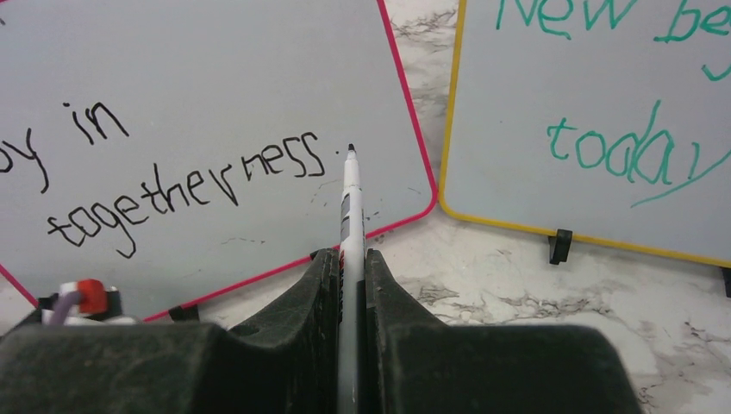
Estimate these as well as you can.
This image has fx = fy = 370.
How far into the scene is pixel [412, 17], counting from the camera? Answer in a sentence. From the lens, pixel [412, 17] is about 56 centimetres away.
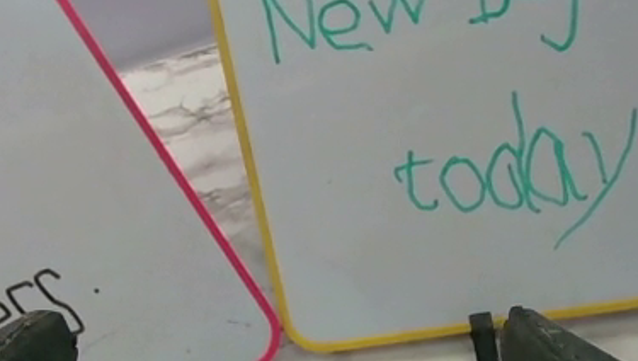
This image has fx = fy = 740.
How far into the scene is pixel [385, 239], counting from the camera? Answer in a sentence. From the lens, pixel [385, 239] is about 45 centimetres away.
